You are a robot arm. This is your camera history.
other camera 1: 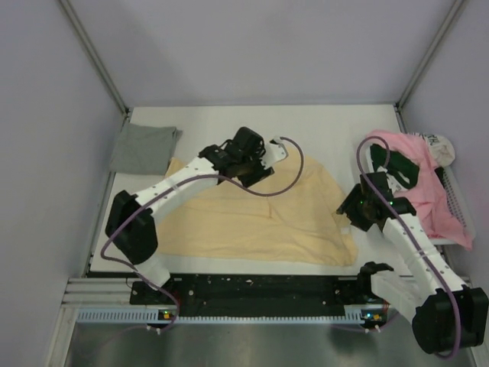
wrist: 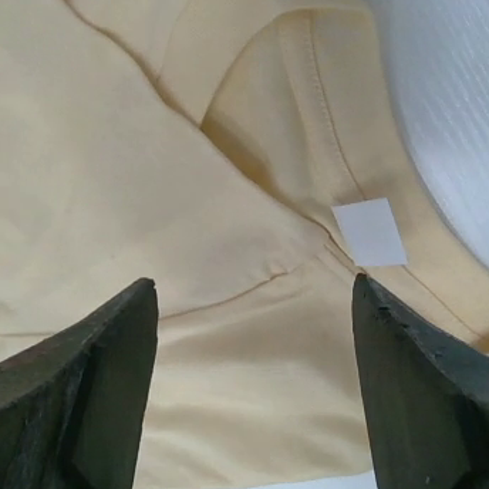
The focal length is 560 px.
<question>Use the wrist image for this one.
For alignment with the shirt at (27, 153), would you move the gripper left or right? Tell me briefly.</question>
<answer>Left!</answer>
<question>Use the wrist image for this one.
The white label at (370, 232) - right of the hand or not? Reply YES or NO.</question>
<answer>YES.</answer>
